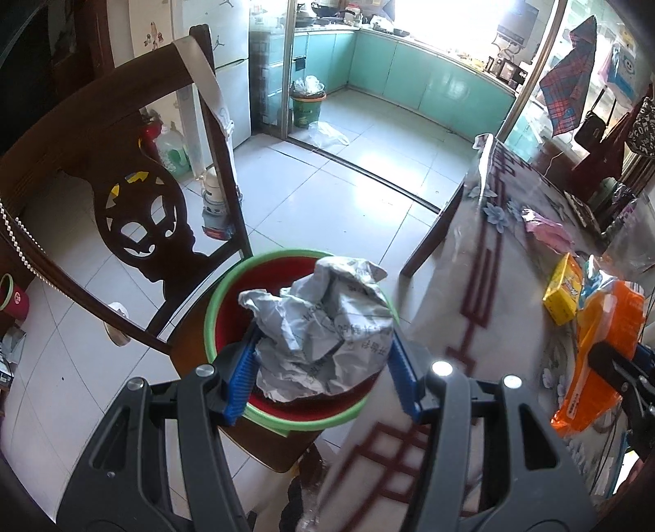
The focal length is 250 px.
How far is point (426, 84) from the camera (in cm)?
191.8
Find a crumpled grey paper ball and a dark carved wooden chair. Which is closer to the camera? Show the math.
Crumpled grey paper ball: pixel (323, 327), depth ≈ 9.1 cm
Dark carved wooden chair: pixel (135, 213), depth ≈ 31.5 cm
Depths: 9.1 < 31.5
Answer: crumpled grey paper ball
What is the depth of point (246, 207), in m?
1.27
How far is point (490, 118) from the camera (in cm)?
179.7
